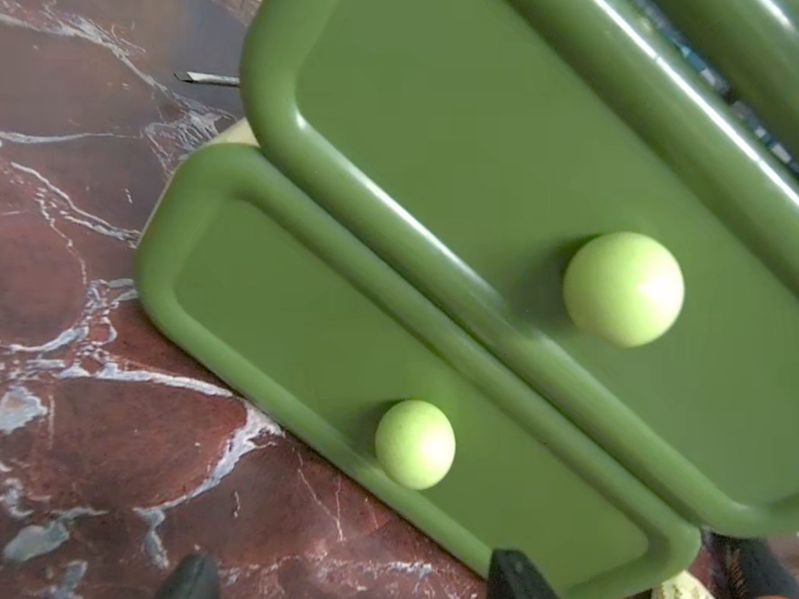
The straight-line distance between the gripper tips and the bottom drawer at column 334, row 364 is 7 centimetres.
